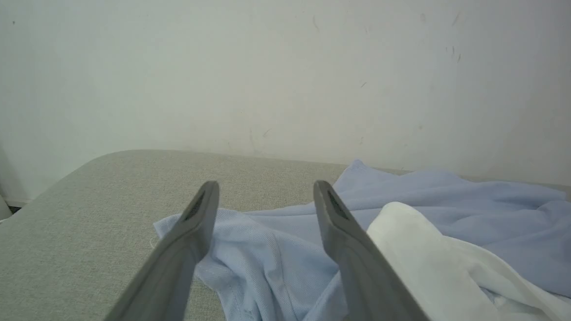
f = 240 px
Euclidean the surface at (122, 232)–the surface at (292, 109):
399mm
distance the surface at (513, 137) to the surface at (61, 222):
866mm
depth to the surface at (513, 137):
567mm
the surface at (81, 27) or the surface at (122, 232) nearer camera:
the surface at (122, 232)
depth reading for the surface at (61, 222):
262mm
